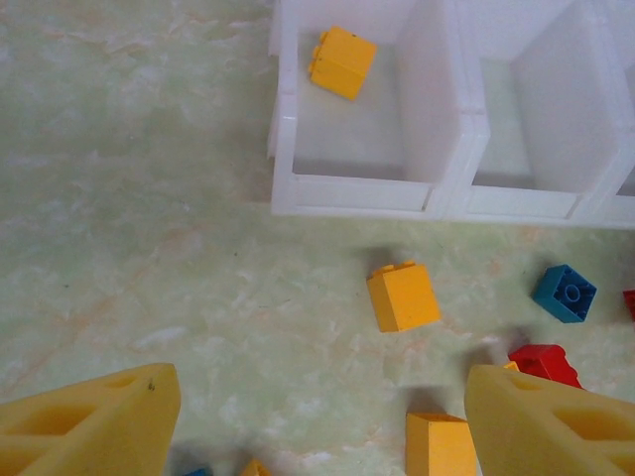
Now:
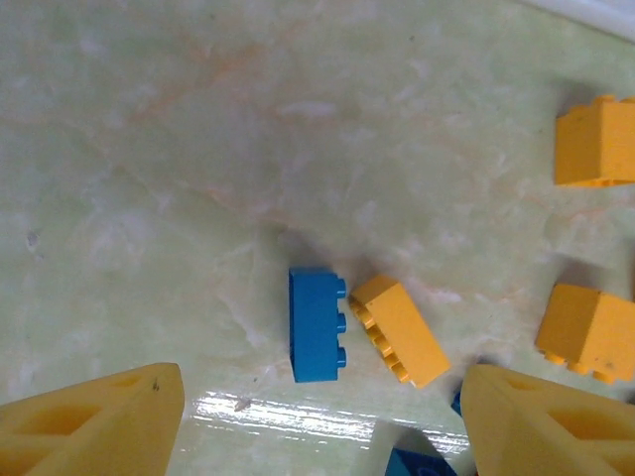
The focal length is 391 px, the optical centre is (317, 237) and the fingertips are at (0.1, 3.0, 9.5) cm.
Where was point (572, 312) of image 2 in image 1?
[419, 442]
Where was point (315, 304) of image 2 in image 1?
out of view
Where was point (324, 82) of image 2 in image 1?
[172, 310]
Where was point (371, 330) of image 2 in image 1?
out of view
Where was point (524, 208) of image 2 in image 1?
[362, 359]
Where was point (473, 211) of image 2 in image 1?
[321, 376]
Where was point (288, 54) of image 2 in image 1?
[136, 296]
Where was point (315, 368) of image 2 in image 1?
out of view
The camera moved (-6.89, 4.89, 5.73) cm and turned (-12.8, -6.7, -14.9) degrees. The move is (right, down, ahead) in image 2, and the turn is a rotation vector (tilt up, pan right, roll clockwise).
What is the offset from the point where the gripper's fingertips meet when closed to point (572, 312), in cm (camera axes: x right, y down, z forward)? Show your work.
Match in image 1: (419, 442)
Lens distortion: small
Without the rotation = (419, 442) rotated by (12.8, 6.7, 14.9) degrees = (415, 369)
Parallax in x = 415 - 572 = -157 px
Pixels from centre = 415 - 317 = 98 px
Depth = (focal length · move right - pixels from centre · move ahead) / parallax = (391 · (-6.89) - 98 · 5.73) / (-157) = (-2693.99 - 561.54) / (-157) = -3255.53 / (-157) = 20.7 cm
Right of the camera ≈ 13.7 cm
Down from the camera ≈ 4.0 cm
Offset = (right, down, depth) - fingertips = (13.7, 4.0, 20.7) - (0.1, 3.0, 9.5) = (13.6, 1.0, 11.2) cm
Between the fingers? no
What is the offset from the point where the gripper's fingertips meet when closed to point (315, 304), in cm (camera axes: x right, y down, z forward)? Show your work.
Match in image 1: out of view, so can't triangulate
Depth ≈ 17.1 cm
Right of the camera = (x - centre x) · depth / focal length = (315 - 317) · 17.1 / 391 = -0.1 cm
Down from the camera = (y - centre y) · depth / focal length = (304 - 237) · 17.1 / 391 = 2.9 cm
Offset = (right, down, depth) - fingertips = (-0.1, 2.9, 17.1) - (0.1, 3.0, 9.5) = (-0.2, -0.1, 7.6) cm
Between the fingers? no
